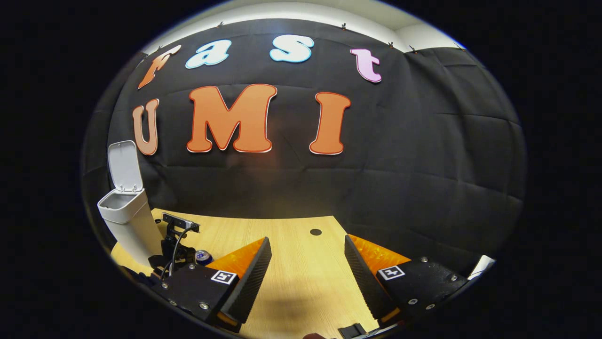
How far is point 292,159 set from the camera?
0.601 metres

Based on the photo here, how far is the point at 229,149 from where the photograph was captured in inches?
20.95

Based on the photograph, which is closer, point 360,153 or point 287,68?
point 287,68

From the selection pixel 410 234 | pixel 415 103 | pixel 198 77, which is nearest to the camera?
pixel 198 77

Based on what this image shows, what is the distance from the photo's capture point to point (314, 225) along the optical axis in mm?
677

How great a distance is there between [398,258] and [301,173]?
1.845ft

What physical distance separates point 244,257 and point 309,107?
22.83 inches

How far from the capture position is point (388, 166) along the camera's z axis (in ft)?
2.114

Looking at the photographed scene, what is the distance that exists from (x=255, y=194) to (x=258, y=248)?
0.533 m

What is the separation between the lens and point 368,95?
0.555 m

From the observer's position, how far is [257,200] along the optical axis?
2.099ft

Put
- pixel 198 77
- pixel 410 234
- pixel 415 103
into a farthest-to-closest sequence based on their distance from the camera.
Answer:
pixel 410 234
pixel 415 103
pixel 198 77

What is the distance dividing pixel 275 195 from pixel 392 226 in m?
0.631

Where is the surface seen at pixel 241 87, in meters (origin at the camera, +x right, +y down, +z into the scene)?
(-0.232, -0.378, 0.453)

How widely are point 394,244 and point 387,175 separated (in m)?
0.438

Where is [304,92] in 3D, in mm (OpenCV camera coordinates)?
(15, -364, 509)

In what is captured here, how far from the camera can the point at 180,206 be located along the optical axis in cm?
57.3

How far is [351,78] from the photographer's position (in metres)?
0.514

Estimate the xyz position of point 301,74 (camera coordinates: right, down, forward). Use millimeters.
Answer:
(2, -455, 478)

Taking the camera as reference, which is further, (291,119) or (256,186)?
(256,186)

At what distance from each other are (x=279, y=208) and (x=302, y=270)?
1.153ft

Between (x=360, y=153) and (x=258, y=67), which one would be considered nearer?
(x=258, y=67)

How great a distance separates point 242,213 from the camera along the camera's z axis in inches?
25.70
